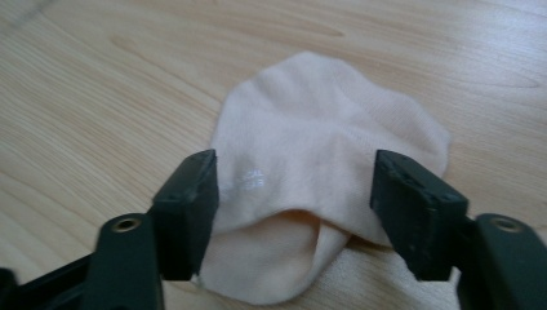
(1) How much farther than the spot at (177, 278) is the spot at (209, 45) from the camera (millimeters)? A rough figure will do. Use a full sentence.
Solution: The spot at (209, 45) is farther from the camera than the spot at (177, 278) by 106 mm.
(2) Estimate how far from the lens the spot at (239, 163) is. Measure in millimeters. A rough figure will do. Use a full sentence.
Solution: The spot at (239, 163) is at a depth of 101 mm.
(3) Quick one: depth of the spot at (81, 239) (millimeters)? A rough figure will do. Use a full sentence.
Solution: The z-distance from the camera to the spot at (81, 239) is 128 mm.
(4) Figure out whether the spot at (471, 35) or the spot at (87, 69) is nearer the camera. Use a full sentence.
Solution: Between the spot at (87, 69) and the spot at (471, 35), the one closer to the camera is the spot at (471, 35).
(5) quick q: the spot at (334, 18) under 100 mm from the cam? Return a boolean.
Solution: False
